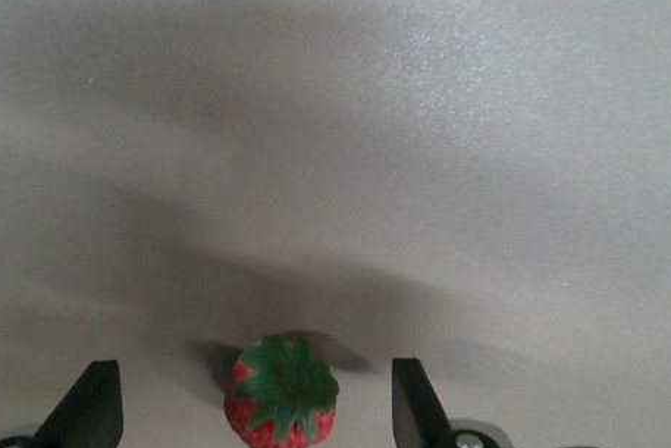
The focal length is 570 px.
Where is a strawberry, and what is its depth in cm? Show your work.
Position in the image: (282, 391)
Edge pixels: (241, 356), (319, 440)
Size in pixels = sqrt((319 - 241)**2 + (440 - 356)**2) = 115 px
True size ~ 3.2 cm
Depth = focal length * true size / size in pixels = 570 * 3.2 / 115 = 15.9 cm
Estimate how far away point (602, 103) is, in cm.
16.0
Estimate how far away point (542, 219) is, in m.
0.168
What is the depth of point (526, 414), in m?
0.184
